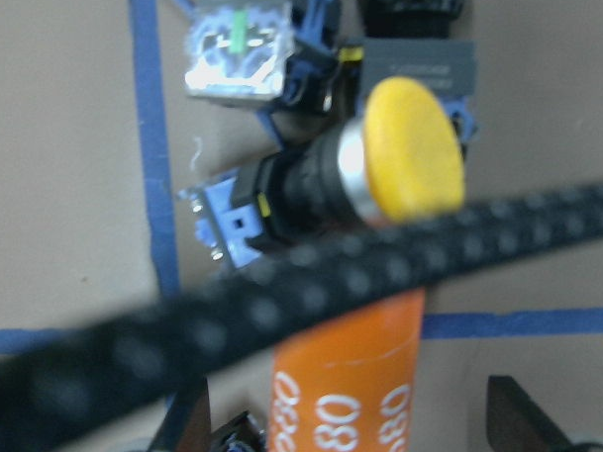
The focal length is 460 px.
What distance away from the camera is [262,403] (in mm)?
180

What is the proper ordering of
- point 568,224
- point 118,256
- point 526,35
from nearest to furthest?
point 568,224 → point 526,35 → point 118,256

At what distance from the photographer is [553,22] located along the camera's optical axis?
0.151 m

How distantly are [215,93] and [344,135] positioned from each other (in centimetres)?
4.5

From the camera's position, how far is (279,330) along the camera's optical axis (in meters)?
0.078

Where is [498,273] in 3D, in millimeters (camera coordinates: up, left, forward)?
(-17, -72, 166)

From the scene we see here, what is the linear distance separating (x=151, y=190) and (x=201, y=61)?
0.057m

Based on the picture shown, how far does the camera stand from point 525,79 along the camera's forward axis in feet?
0.508

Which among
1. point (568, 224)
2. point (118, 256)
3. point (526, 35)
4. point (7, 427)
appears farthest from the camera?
point (118, 256)

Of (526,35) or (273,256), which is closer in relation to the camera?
(273,256)

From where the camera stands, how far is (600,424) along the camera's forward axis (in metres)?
0.174

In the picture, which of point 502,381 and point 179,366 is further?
point 502,381

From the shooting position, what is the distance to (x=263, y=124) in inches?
6.35

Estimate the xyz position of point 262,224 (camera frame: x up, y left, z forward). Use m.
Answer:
(0.001, 0.010, 0.122)

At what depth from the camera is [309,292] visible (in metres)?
0.081

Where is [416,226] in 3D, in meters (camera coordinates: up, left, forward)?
(0.000, -0.024, 0.096)

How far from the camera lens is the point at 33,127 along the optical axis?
0.544 feet

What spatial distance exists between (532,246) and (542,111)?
0.230 ft

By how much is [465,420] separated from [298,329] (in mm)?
129

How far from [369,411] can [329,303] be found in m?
0.063

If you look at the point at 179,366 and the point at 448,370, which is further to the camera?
the point at 448,370

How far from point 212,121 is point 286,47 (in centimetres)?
5.2

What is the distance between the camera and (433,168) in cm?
10.3
